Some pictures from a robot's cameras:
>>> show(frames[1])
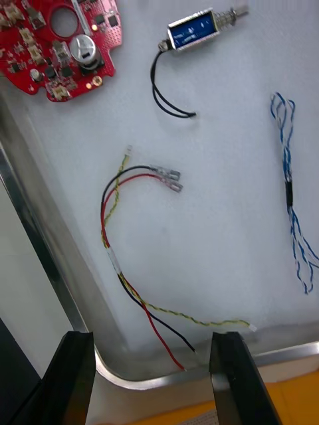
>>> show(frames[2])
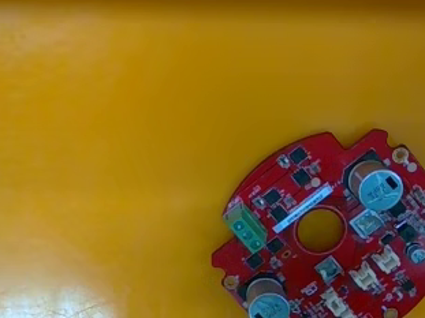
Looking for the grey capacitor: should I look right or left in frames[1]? left
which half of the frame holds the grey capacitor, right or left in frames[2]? right
